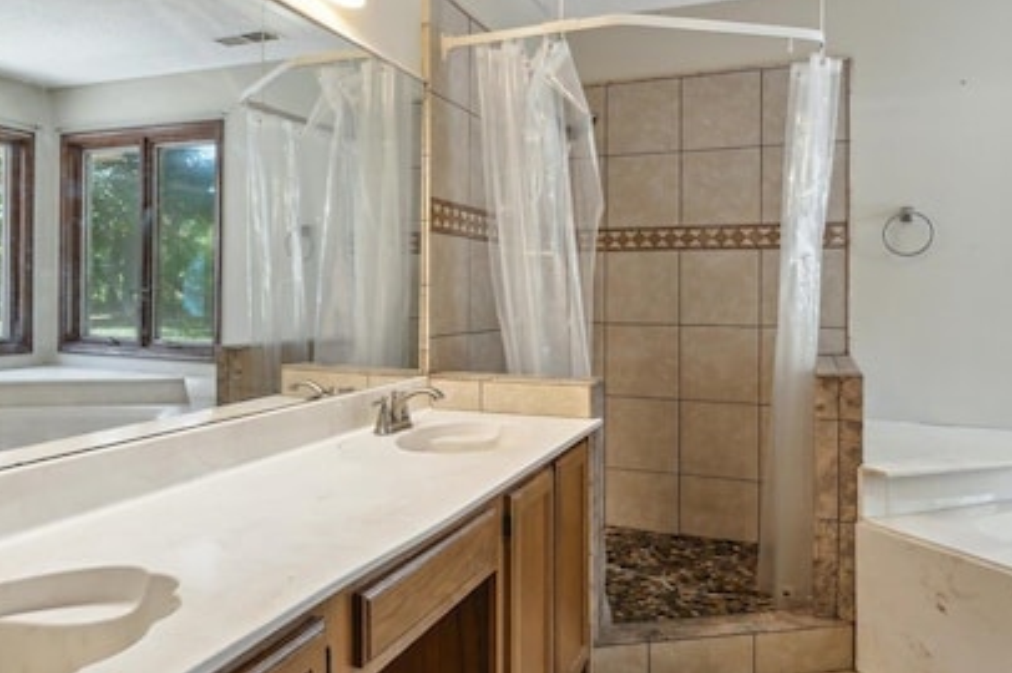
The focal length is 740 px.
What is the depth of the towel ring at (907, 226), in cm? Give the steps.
Opposite edges: (880, 232), (936, 232)
True size ~ 22.7 cm
Apparent size = 936 - 880 = 56 px
Depth = focal length * true size / apparent size = 740 * 22.7 / 56 = 300.0 cm
